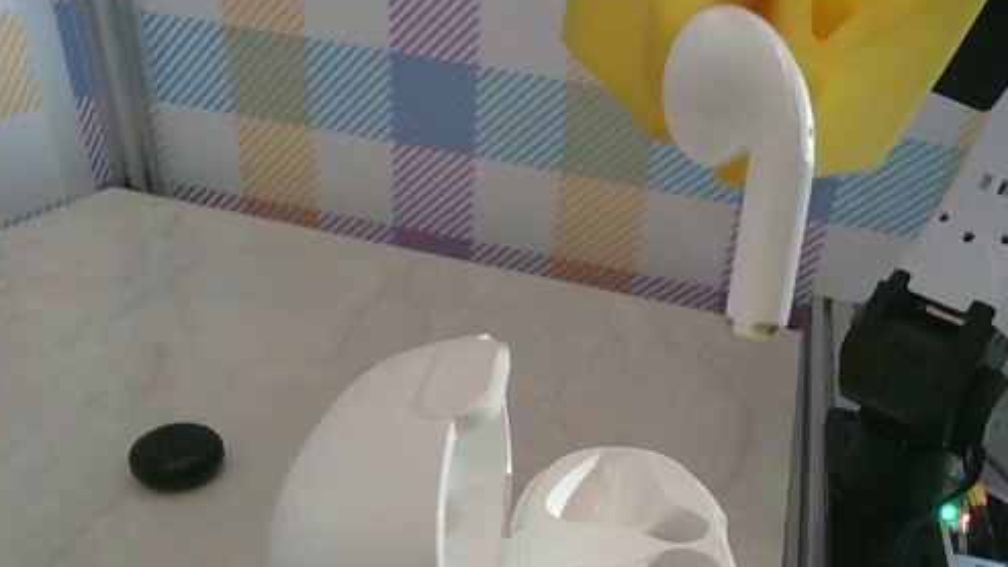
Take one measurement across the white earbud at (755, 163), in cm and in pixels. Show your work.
True span ≈ 2.9 cm
Endpoints: (707, 9), (792, 282)
Apparent span = sqrt((792 - 707)^2 + (282 - 9)^2) = 286 px
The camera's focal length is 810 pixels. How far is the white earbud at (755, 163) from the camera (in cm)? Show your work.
Distance from the camera = focal length * true span / apparent span = 810 * 2.9 / 286 = 8.2 cm
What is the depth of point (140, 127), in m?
0.84
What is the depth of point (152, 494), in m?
0.45
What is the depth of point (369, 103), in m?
0.80
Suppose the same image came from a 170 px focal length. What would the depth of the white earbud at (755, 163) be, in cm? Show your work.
Distance from the camera = focal length * true span / apparent span = 170 * 2.9 / 286 = 1.7 cm
